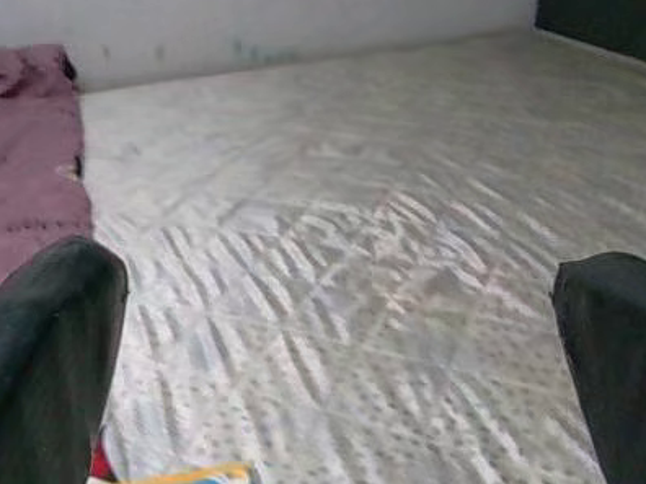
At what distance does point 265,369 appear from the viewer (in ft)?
2.192

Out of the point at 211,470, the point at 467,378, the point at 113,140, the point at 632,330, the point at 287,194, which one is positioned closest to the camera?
the point at 632,330

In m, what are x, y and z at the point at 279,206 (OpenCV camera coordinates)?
(-0.065, -0.052, 0.972)

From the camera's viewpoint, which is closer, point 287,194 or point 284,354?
point 284,354

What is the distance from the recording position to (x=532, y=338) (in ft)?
2.322

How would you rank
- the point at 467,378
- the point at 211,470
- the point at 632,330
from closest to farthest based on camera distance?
1. the point at 632,330
2. the point at 211,470
3. the point at 467,378

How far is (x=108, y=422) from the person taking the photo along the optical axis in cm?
59.4

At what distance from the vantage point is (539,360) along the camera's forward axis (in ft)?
2.214

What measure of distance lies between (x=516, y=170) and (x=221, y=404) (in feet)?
2.147

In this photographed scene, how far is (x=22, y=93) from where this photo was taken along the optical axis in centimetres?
130.3

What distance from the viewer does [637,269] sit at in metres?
0.094

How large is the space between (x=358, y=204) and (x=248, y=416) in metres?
0.436

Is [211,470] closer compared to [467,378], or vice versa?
[211,470]

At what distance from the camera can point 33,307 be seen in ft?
0.239

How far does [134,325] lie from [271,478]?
264 mm

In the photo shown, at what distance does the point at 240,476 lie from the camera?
0.548 m

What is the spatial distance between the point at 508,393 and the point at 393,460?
0.459ft

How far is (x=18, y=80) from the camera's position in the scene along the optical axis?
1296 millimetres

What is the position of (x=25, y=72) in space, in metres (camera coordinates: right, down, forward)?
(-0.597, -0.339, 1.303)

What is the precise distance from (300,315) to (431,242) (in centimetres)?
22.9

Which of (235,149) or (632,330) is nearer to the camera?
(632,330)

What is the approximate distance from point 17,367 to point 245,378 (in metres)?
0.607

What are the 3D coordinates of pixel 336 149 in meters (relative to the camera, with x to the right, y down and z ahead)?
(0.022, -0.160, 1.151)
